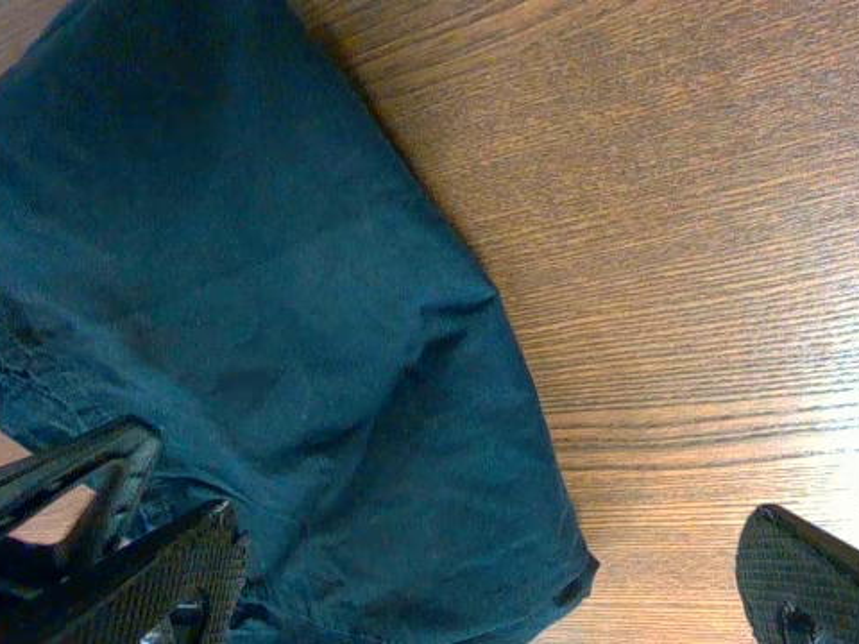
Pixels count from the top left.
L/R of the navy garment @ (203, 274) w.r.t. gripper = Left
jaw tips to the navy garment forward along the gripper's axis = 155 millimeters
